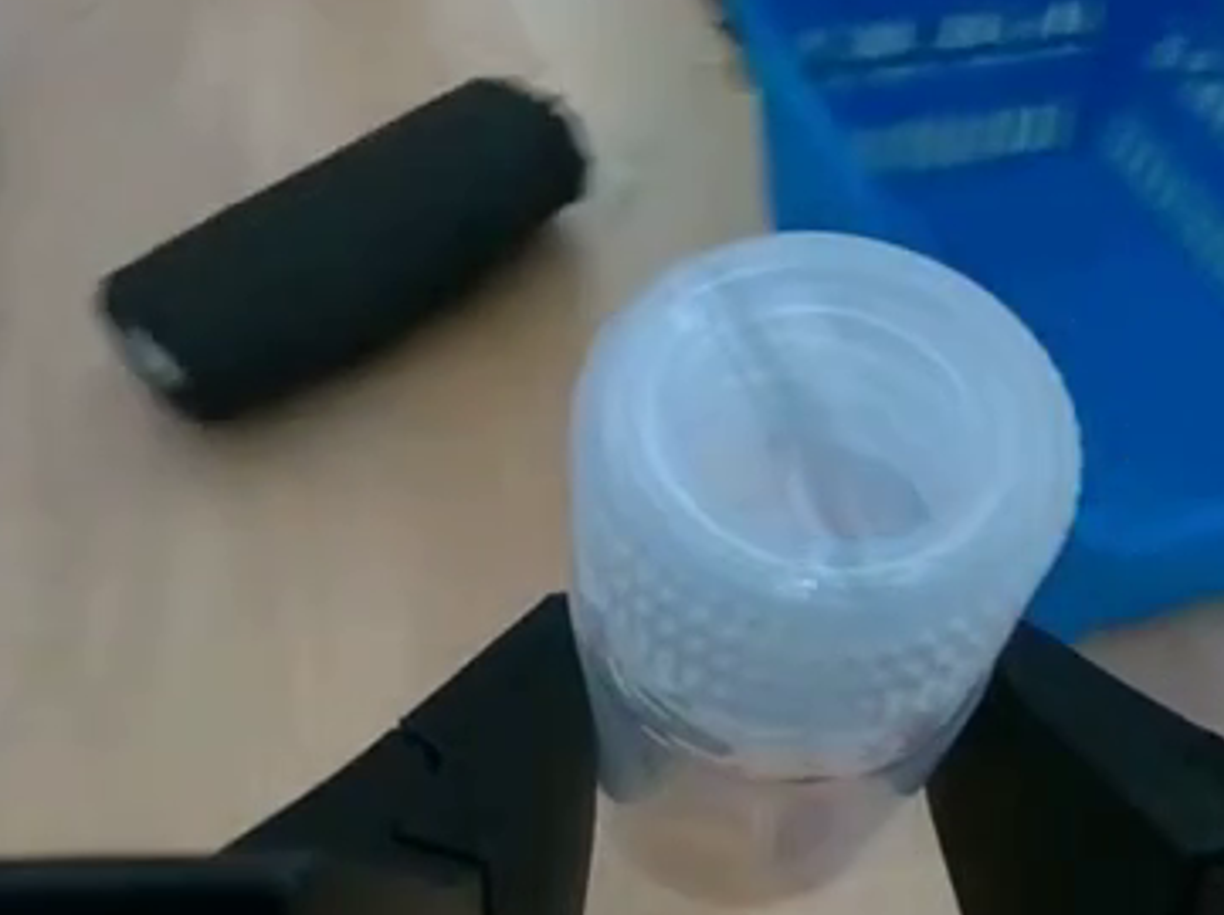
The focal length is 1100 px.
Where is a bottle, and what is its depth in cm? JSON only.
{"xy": [825, 425], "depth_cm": 6.7}
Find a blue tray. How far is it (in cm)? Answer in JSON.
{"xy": [1052, 113], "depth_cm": 27.3}
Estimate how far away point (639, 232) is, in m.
0.273
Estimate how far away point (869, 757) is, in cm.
7.2
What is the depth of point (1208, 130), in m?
0.247
